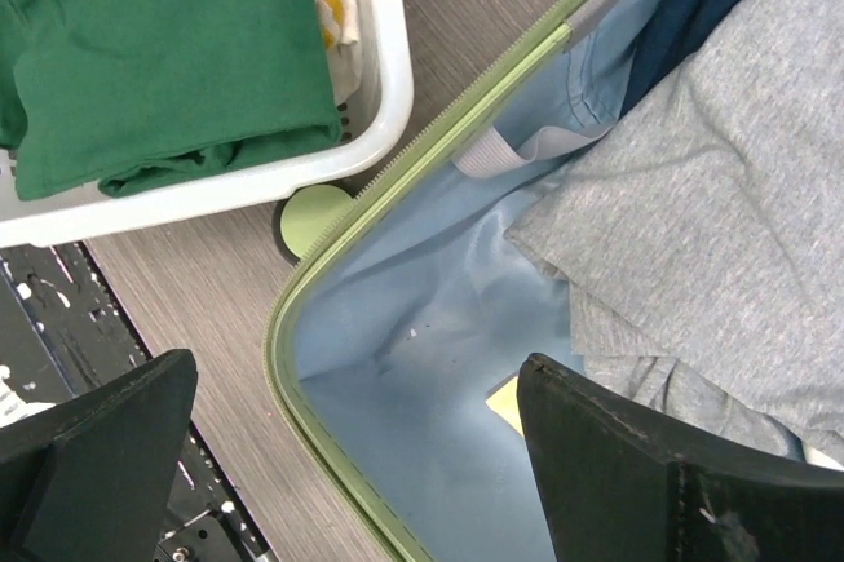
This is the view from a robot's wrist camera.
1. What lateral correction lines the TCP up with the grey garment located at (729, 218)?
17.4 cm to the right
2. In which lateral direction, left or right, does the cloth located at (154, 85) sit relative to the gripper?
left
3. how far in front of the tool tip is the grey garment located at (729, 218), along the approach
11.1 cm
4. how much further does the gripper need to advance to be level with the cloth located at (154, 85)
16.7 cm
